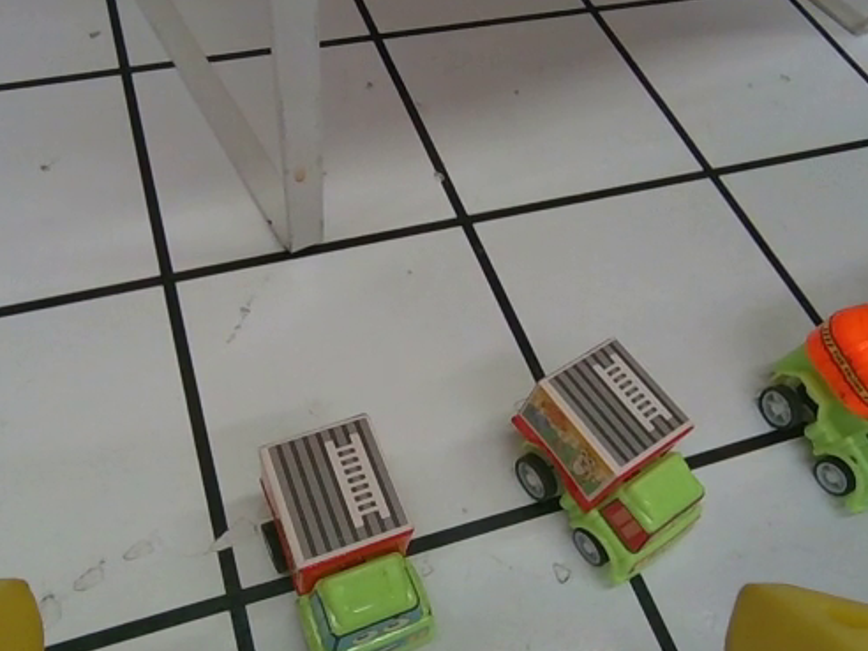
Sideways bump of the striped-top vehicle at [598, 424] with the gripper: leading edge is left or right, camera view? Right.
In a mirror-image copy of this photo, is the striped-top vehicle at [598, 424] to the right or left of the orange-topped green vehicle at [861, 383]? Right.
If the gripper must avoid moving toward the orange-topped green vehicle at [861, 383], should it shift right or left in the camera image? Left.
